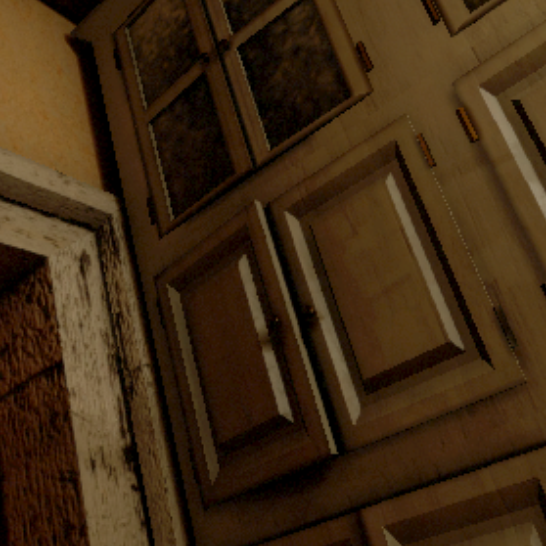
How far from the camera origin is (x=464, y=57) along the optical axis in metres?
1.02

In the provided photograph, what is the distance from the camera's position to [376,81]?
3.62ft

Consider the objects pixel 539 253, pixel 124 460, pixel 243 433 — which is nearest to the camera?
pixel 539 253

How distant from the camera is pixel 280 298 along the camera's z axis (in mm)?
1065

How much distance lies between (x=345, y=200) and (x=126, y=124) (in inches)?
25.6

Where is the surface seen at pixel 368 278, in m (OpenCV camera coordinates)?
(0.16, 0.01, 1.01)

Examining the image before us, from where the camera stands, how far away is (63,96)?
5.08 feet

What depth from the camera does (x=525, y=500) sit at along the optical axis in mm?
804

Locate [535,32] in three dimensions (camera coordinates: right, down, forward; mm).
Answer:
(390, -354, 947)

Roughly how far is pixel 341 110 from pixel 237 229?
0.28 meters

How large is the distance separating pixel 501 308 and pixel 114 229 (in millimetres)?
850

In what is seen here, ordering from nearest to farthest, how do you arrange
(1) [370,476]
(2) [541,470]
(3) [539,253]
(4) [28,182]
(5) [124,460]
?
1. (2) [541,470]
2. (3) [539,253]
3. (1) [370,476]
4. (5) [124,460]
5. (4) [28,182]

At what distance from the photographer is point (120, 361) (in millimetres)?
1260

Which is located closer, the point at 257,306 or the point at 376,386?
the point at 376,386

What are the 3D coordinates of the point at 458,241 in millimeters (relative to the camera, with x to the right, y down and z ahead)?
(280, -44, 939)

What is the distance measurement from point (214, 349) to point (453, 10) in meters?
0.70

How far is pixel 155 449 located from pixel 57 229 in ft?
1.61

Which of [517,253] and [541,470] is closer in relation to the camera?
[541,470]

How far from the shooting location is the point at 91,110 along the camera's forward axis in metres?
1.61

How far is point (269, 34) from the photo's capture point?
4.23ft

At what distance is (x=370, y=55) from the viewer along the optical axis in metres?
1.12

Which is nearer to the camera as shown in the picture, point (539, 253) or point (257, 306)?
point (539, 253)

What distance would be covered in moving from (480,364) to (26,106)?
111 centimetres
